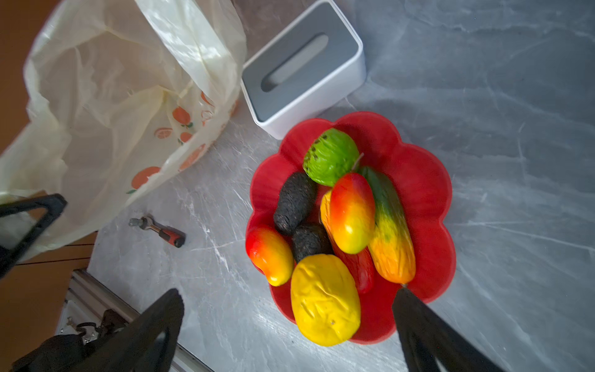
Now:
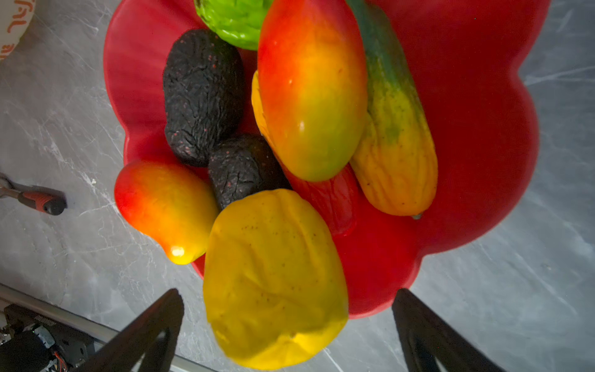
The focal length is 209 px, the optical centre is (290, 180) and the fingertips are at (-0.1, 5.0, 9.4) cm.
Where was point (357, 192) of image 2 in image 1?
[371, 264]
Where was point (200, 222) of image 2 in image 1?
[287, 264]
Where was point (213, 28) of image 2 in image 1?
[309, 176]
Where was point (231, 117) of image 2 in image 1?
[307, 213]
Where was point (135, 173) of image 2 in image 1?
[260, 232]
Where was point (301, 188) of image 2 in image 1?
[341, 256]
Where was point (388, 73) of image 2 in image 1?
[386, 210]
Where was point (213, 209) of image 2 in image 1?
[292, 258]
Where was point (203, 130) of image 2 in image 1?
[294, 217]
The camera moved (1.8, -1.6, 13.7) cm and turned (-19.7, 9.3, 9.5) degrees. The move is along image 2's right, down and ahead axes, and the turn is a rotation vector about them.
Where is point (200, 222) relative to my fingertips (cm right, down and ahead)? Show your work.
Match in image 1: (287, 264)
Lens distortion: small
Corrected for the turn = (287, 264) rotated by (19.7, -9.3, -9.5) degrees = (261, 191)
Disparity in x = 261 - 200 = 61 px
Pixels from centre = 261 - 290 = -29 px
Depth = (focal length × move right - pixels from centre × move ahead) / disparity = (209 × 1.8 - (-29) × 13.7) / 61 = (376.2 - (-397.3)) / 61 = 773.5 / 61 = 12.7 cm
Right of the camera ≈ -5.5 cm
Down from the camera ≈ 2.4 cm
From the fingertips = (right, down, depth) - fingertips = (-5.5, 2.4, 12.7) - (-0.1, 5.0, 9.4) = (-5.4, -2.6, 3.3) cm
Is that point where the fingertips would close? no
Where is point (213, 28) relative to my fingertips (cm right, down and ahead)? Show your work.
Match in image 1: (309, 176)
Lens distortion: small, but non-square pixels can throw off triangulation
Depth by eye ≈ 11.8 cm
Right of the camera ≈ -4.4 cm
Down from the camera ≈ -8.0 cm
From the fingertips = (right, down, depth) - fingertips = (-4.4, -8.0, 11.8) - (-0.1, 5.0, 9.4) = (-4.3, -13.0, 2.4) cm
Is that point where the fingertips would close? no
